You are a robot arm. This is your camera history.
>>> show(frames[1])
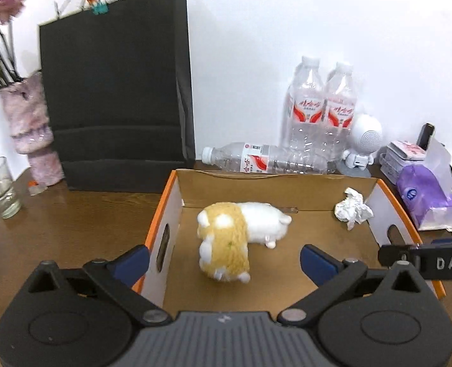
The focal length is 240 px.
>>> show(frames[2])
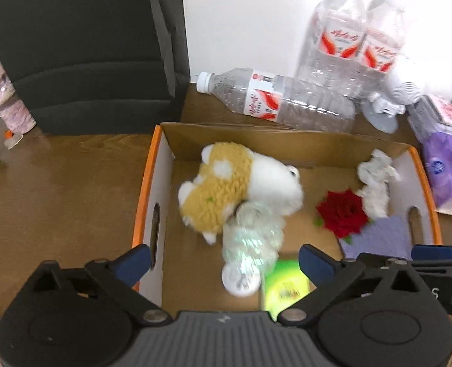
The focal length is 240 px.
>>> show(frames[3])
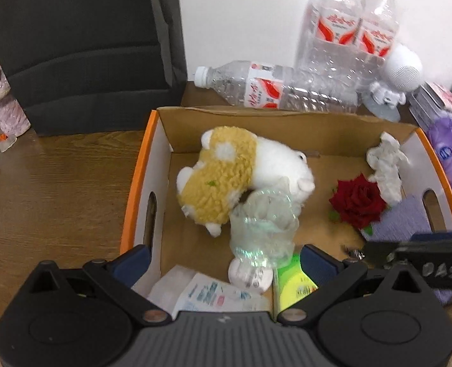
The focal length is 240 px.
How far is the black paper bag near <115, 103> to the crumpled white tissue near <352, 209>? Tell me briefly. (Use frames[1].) About 39.9 cm.
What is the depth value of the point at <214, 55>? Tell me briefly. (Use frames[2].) Around 34.1 cm.
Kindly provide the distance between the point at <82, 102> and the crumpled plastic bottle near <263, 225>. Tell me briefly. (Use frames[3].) About 27.8 cm, straight-line.
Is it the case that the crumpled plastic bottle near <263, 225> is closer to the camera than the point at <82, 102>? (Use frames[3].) yes
